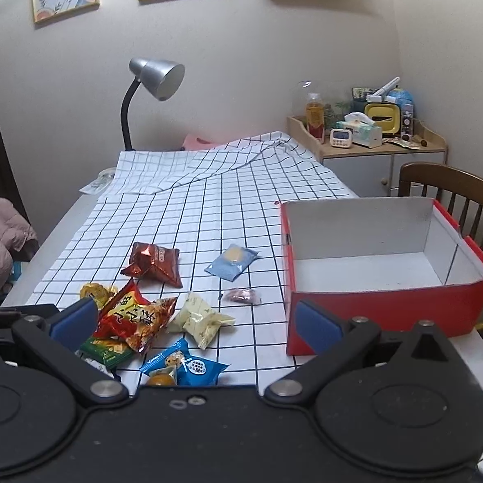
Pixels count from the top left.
So how long's the blue cookie packet at (237, 258)?

2.9 in.

depth from camera for the red box at (393, 262)

17.7 in.

what's the real distance the red-orange chip bag at (130, 317) to the red box at (393, 262)

17.2 in.

